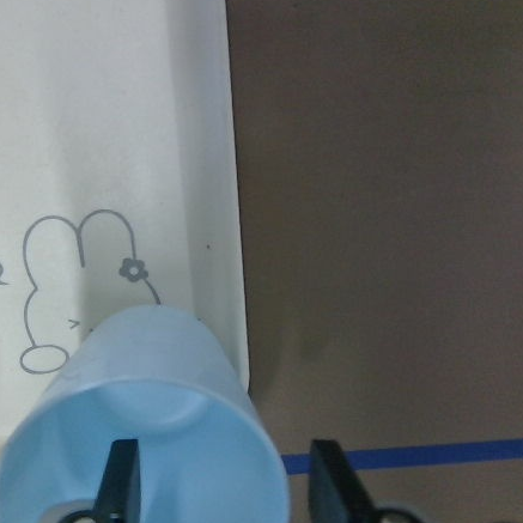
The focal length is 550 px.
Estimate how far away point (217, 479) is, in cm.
18.5
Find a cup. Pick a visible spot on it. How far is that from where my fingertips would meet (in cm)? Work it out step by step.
Where the fingertips would meet: pixel (232, 470), depth ~ 16.0 cm
Cup: pixel (151, 377), depth ~ 13.3 cm
Ahead = object depth - fingertip depth = 13.3 - 16.0 = -2.7 cm
Right of the fingertips ~ -2.2 cm
Down from the fingertips ~ -3.2 cm
Distance = sqrt(ahead**2 + right**2 + down**2) = sqrt((-2.7)**2 + (-2.2)**2 + (-3.2)**2) = 4.7 cm
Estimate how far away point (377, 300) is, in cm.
21.7
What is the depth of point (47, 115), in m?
0.19
